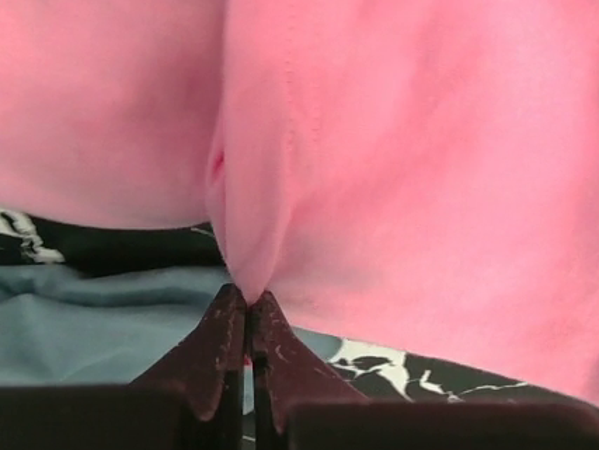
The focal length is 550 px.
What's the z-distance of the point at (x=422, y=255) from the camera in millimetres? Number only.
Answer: 142
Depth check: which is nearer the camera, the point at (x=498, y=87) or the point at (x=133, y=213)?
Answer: point at (x=498, y=87)
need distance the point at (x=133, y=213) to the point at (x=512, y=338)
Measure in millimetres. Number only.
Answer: 111
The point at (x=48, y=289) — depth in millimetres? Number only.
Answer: 206
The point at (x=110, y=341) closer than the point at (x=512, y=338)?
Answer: no
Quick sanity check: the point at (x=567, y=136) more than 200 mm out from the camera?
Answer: no
